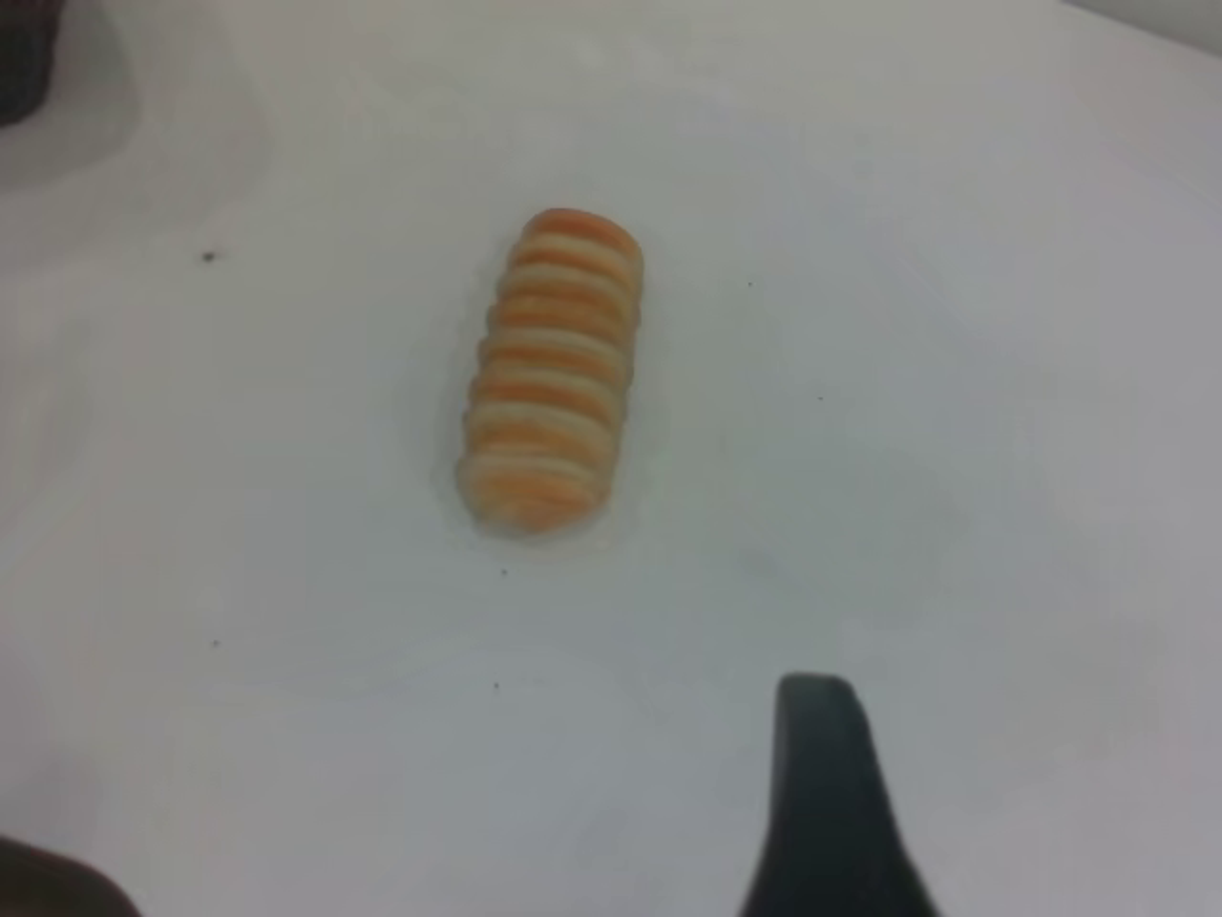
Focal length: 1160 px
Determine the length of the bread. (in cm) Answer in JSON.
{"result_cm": 14.0}
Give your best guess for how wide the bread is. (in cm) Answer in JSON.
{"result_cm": 6.0}
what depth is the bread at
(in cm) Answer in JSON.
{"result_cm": 45.5}
